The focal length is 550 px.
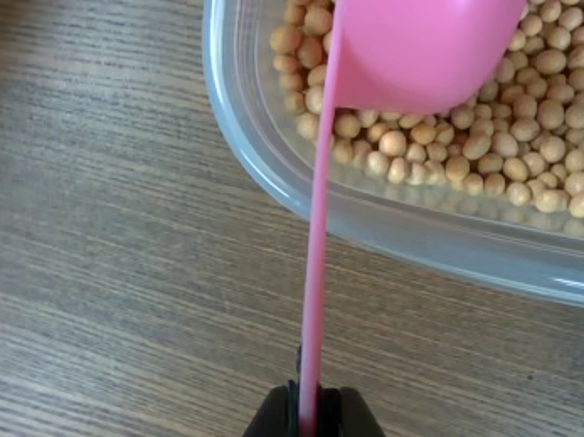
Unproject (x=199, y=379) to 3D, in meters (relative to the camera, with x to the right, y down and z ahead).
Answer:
(-0.034, 0.060, 0.206)

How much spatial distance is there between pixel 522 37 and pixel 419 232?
0.224ft

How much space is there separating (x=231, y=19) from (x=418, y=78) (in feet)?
0.139

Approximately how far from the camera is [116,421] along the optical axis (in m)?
0.217

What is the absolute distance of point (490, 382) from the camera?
0.183 m

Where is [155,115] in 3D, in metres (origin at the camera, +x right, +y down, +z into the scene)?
(-0.048, -0.037, 0.194)

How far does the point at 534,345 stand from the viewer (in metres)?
0.178

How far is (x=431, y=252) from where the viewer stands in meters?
0.111

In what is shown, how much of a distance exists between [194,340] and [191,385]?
0.060 feet

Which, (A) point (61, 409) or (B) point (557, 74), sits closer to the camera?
(B) point (557, 74)

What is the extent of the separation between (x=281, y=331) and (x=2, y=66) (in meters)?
0.142

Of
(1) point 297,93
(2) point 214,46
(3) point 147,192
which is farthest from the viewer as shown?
(3) point 147,192

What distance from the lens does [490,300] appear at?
0.179 meters

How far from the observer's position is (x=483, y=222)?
0.378ft

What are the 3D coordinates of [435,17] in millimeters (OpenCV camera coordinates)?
(30, -42, 111)

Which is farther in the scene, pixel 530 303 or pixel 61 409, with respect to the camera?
pixel 61 409

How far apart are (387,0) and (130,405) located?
177 millimetres

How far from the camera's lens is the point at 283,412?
3.21 inches

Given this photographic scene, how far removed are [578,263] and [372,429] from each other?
56 mm

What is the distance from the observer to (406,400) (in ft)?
0.625

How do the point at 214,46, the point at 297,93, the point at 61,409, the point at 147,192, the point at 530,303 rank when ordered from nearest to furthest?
the point at 214,46 → the point at 297,93 → the point at 530,303 → the point at 147,192 → the point at 61,409

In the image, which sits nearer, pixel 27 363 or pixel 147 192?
pixel 147 192

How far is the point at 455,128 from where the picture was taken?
0.472ft
